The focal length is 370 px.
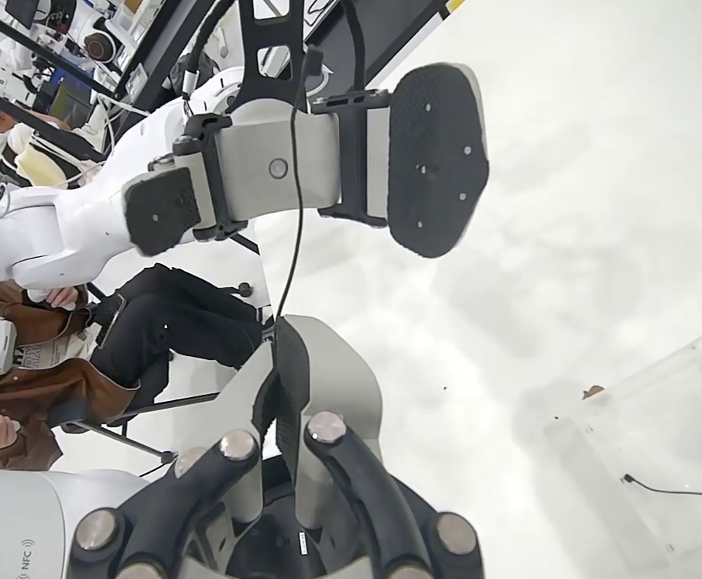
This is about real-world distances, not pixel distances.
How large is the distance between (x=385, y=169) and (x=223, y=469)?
0.399 feet

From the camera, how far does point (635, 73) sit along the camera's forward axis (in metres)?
0.310

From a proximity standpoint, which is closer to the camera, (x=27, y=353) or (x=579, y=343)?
(x=579, y=343)

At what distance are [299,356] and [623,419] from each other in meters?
0.230

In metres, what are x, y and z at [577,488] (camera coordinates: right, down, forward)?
(0.137, 0.122, 0.233)

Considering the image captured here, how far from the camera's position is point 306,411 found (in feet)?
0.279

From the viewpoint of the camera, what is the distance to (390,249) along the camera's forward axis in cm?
38.2

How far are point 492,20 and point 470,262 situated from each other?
27.2 centimetres

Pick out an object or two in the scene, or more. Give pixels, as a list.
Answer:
- zip tie [299, 226]

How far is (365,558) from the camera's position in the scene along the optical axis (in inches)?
2.35

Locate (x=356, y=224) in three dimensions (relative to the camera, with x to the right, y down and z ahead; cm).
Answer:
(0.3, -6.6, 42.2)

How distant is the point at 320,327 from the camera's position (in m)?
0.108

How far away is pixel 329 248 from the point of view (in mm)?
433

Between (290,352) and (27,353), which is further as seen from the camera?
(27,353)

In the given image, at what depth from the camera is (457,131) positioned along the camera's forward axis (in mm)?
125

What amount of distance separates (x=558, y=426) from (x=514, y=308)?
3.39 inches

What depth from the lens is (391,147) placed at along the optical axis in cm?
14.6

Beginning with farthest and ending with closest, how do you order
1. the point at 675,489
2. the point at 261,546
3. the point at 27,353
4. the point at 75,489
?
the point at 27,353
the point at 261,546
the point at 75,489
the point at 675,489
